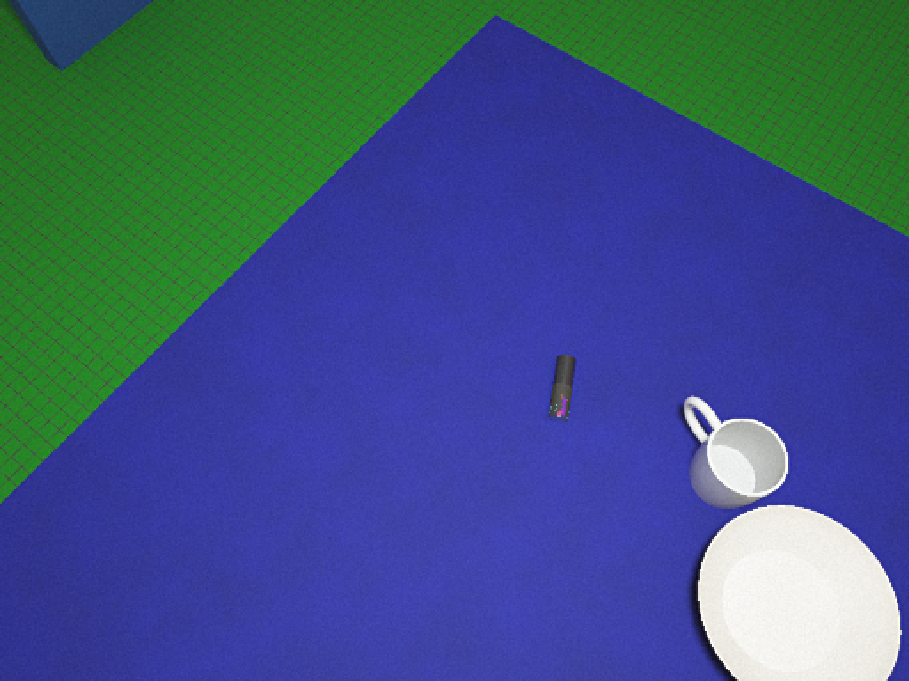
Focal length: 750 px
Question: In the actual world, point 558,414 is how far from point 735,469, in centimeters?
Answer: 19 centimetres

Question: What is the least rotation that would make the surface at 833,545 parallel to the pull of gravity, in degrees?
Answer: 39 deg

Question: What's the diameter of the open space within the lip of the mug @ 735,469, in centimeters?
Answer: 7 centimetres

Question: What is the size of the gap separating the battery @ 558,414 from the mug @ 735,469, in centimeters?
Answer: 11 centimetres

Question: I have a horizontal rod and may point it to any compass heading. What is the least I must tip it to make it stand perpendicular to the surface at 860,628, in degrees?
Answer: 43 deg

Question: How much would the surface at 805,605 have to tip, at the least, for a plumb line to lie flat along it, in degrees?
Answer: 90 deg

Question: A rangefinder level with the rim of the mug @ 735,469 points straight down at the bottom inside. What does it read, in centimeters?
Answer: 7 centimetres

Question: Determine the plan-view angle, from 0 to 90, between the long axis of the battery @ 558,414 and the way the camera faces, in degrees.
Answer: 11 deg

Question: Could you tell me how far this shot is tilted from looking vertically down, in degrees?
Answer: 25 deg

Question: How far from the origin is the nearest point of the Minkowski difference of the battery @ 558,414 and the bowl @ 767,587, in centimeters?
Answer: 18 centimetres

